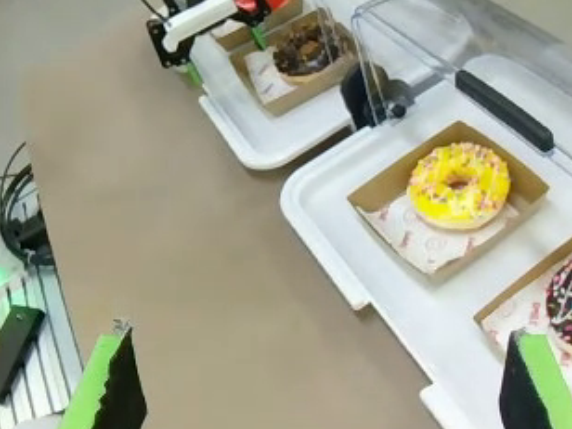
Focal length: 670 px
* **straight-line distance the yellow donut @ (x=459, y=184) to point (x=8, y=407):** 65.5 cm.
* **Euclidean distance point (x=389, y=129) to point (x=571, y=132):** 30.3 cm.
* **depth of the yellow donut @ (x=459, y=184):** 60.8 cm.
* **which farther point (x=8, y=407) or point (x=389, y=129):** Point (x=8, y=407).
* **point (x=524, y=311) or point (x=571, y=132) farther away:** Point (x=524, y=311).
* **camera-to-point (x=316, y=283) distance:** 62.9 cm.
